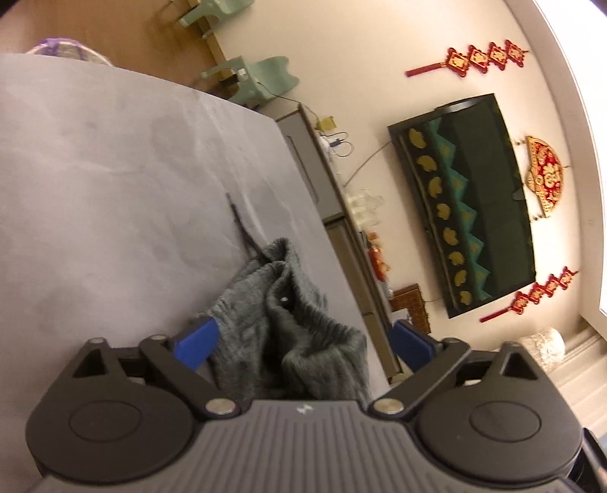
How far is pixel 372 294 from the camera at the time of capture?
1683 mm

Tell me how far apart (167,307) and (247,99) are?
176.3 cm

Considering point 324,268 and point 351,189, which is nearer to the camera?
point 324,268

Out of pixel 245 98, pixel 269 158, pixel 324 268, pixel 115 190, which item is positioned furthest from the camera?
pixel 245 98

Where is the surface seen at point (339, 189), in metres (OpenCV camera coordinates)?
(0.180, -0.401, 1.569)

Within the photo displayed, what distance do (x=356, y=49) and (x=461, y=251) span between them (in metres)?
1.638

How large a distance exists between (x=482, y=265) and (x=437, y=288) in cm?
40.4

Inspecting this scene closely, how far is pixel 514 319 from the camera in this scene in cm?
195.8

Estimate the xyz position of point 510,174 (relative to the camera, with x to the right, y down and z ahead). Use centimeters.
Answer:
(145.4, -61.8, 159.1)

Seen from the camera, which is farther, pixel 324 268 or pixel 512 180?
pixel 512 180

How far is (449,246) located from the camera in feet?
6.008

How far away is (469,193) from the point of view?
1692mm

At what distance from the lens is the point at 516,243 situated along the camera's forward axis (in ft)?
5.656

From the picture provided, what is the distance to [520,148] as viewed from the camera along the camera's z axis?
1.583m

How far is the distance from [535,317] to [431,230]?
139.1 centimetres

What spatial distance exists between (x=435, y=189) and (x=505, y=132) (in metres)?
0.729

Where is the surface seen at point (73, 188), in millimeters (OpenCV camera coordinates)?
(-118, -36, 104)

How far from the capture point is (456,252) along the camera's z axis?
6.017ft

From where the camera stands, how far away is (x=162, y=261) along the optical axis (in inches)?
6.29

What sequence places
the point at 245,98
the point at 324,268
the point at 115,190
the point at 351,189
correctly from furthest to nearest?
the point at 351,189 > the point at 245,98 > the point at 324,268 > the point at 115,190

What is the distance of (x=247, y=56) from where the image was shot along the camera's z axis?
173.0 cm

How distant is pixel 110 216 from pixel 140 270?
0.035 m

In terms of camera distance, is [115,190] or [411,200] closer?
[115,190]
